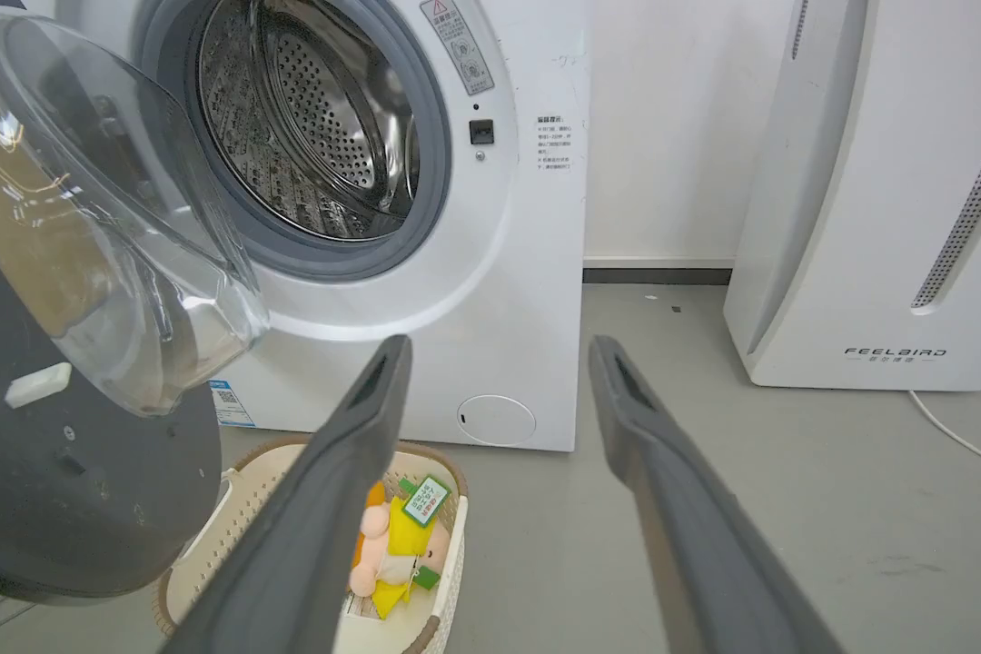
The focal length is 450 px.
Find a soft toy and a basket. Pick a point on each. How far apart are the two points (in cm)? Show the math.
Soft toy: at (406, 548), depth ~ 50.6 cm
Basket: at (224, 528), depth ~ 51.2 cm
Difference across the image ~ 21.4 cm
Depth difference = 51.2 - 50.6 = 0.6 cm
Distance = sqrt(difference across the image**2 + depth difference**2) = sqrt(21.4**2 + 0.6**2) = 21.4 cm
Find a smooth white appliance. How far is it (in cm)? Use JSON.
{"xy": [903, 275], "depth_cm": 57.6}
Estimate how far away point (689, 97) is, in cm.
80.0
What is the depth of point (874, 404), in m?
0.707
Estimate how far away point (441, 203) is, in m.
0.476
